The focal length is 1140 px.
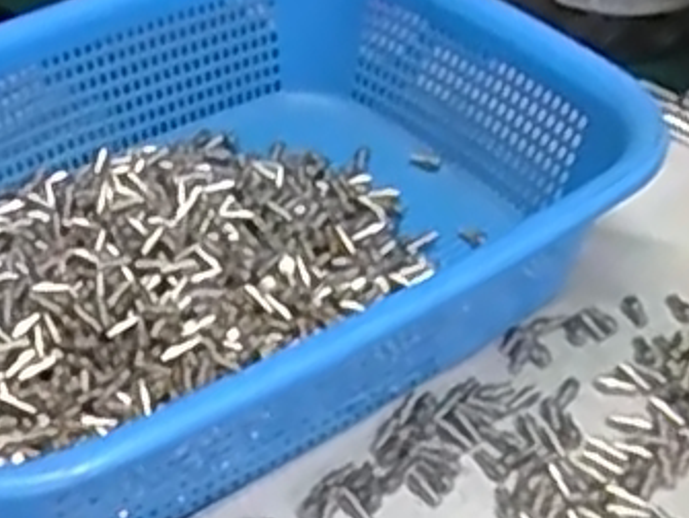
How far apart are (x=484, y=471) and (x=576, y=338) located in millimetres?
71

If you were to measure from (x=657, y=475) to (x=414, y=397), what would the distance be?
0.08 metres

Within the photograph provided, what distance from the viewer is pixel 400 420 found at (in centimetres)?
37.9

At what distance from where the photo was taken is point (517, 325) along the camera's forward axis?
413mm

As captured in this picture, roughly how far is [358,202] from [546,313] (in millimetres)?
85

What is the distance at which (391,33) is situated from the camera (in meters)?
0.49

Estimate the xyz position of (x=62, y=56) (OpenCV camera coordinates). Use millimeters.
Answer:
(-110, -79, 439)

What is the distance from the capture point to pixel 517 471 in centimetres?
36.8

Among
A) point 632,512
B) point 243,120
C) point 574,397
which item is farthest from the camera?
point 243,120

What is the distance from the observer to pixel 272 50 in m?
0.50

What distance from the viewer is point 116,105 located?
466mm

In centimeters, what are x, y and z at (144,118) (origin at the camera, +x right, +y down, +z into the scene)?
(-8.4, -6.0, 47.8)

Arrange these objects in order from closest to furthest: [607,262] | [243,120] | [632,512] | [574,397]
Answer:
[632,512] → [574,397] → [607,262] → [243,120]

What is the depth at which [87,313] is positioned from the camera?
1.257ft

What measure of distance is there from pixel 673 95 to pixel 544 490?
222mm

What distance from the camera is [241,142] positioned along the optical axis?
1.583 feet

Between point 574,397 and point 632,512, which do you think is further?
point 574,397

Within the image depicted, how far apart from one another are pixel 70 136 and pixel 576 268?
20.3 centimetres

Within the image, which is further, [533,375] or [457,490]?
[533,375]

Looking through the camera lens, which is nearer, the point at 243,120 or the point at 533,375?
the point at 533,375

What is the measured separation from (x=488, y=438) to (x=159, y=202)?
15.4 cm

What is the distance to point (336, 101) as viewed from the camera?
1.663 feet

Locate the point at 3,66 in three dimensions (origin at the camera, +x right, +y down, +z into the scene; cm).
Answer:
(-13.0, -7.4, 42.5)
